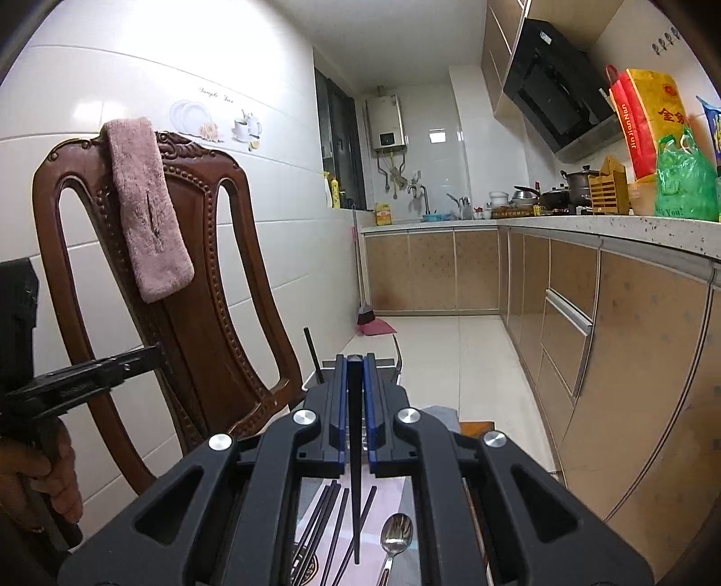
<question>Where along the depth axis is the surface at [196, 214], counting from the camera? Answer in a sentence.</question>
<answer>The surface at [196, 214] is at a depth of 0.410 metres.</answer>
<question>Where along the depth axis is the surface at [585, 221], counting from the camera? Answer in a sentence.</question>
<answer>The surface at [585, 221] is at a depth of 0.527 metres.</answer>
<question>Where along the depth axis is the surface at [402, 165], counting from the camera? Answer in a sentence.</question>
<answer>The surface at [402, 165] is at a depth of 2.588 metres.</answer>
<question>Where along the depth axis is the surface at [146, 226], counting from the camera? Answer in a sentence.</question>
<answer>The surface at [146, 226] is at a depth of 0.293 metres.</answer>
